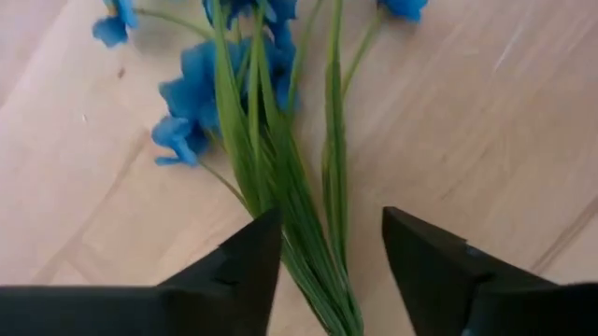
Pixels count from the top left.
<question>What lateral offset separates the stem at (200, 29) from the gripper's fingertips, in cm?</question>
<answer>6 centimetres left to line up with the stem at (200, 29).</answer>
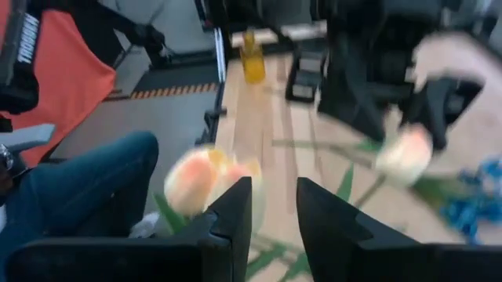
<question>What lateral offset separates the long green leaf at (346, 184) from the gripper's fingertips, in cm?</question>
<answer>17 centimetres right to line up with the long green leaf at (346, 184).</answer>
